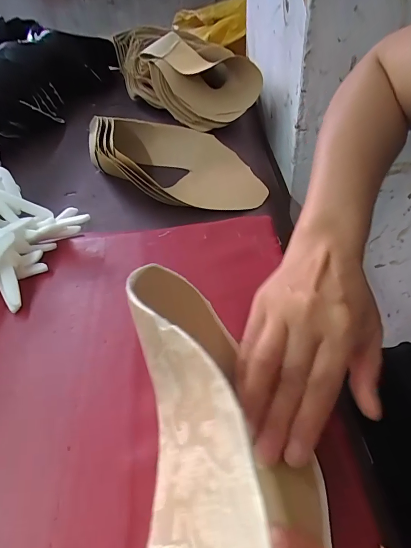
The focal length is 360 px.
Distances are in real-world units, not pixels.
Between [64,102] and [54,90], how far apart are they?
0.118ft

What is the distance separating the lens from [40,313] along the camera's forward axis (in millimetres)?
310

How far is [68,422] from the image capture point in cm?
24.0

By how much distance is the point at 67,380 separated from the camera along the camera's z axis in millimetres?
263

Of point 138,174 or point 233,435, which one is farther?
point 138,174

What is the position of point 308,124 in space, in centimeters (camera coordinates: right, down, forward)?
(13.5, -19.7, 47.5)

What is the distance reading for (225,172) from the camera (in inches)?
19.77

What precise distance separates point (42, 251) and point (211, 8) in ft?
4.61

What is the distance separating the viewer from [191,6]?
3.946 feet

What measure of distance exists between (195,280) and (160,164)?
25.3cm

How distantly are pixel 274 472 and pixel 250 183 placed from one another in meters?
0.37

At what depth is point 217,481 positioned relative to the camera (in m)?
0.11

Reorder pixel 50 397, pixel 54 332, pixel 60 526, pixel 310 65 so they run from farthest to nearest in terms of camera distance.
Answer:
pixel 310 65 → pixel 54 332 → pixel 50 397 → pixel 60 526

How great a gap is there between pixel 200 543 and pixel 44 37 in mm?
784

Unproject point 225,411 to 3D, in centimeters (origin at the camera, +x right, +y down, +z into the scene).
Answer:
(0.6, 4.3, 11.3)

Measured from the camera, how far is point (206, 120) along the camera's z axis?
1.872 ft

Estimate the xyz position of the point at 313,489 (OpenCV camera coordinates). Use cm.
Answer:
(6.0, 11.9, 20.0)

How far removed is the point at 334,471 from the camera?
7.94 inches

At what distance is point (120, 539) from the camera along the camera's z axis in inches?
7.53

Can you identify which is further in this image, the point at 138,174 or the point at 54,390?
the point at 138,174

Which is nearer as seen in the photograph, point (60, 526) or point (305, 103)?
point (60, 526)

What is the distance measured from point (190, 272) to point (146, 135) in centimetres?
27.0

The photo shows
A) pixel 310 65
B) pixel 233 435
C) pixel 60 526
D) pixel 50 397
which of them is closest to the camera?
pixel 233 435
